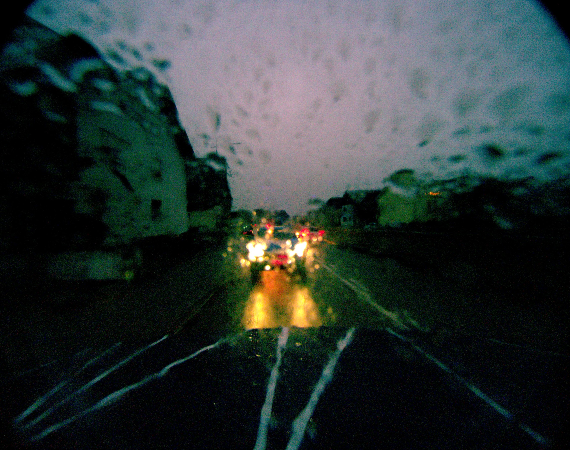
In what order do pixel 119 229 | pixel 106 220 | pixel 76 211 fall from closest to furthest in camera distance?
pixel 76 211
pixel 106 220
pixel 119 229

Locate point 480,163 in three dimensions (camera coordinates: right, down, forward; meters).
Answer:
(25.02, -8.21, 25.74)

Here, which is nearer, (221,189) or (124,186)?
(124,186)

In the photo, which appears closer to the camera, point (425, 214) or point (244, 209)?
point (425, 214)

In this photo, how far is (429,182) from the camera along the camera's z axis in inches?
1288

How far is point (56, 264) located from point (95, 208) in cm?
349

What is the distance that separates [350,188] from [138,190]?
53212mm

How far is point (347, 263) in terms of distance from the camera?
27.5 ft

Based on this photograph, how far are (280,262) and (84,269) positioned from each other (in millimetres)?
4753

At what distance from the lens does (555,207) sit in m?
37.7

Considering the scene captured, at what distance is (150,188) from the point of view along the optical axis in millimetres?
12548

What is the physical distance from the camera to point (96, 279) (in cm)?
461

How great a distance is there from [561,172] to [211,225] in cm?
2865

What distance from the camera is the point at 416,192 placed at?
106ft

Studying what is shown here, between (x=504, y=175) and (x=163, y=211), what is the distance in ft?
120

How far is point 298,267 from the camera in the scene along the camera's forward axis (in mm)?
6325

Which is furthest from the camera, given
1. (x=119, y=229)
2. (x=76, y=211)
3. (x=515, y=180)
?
(x=515, y=180)

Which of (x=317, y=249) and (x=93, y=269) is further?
(x=317, y=249)

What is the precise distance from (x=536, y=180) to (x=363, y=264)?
47.6 meters

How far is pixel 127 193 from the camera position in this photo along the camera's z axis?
8.76 m

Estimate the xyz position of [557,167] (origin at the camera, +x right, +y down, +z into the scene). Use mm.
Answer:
(14886, -3260, 10976)

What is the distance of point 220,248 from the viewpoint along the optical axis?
1457cm

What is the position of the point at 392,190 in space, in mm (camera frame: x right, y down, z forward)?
(19873, -6916, 37340)
